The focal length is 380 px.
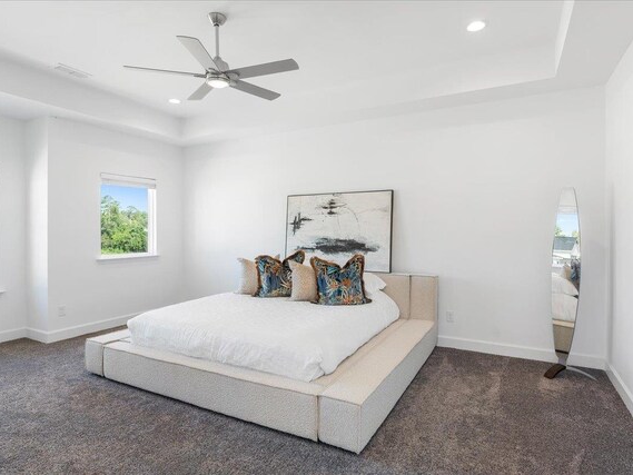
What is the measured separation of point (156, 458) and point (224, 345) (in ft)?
2.52

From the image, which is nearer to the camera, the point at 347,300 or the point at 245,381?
the point at 245,381

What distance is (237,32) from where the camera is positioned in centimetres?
305

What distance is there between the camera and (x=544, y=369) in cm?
341

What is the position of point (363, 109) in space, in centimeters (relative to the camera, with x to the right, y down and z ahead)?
(50, -137, 408)

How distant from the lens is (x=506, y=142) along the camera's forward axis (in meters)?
3.78

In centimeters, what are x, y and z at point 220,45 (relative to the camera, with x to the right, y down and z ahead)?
(-81, -163, 324)

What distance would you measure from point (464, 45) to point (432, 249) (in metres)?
1.98

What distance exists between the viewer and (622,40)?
8.64ft

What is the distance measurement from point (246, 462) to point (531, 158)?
11.6ft

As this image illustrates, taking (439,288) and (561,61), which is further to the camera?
(439,288)

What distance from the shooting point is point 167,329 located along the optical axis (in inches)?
117

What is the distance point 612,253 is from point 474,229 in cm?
114

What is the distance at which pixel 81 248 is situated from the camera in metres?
4.56

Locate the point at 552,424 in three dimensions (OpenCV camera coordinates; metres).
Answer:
(1.53, 1.21, 2.48)

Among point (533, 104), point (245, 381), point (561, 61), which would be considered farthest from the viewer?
point (533, 104)

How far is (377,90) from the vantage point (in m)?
3.97

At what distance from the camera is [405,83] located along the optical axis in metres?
3.84

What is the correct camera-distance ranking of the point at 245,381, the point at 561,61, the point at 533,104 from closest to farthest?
1. the point at 245,381
2. the point at 561,61
3. the point at 533,104

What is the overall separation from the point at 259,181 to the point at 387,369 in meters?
3.37

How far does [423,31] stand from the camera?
3033mm

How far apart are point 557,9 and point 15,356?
556 centimetres
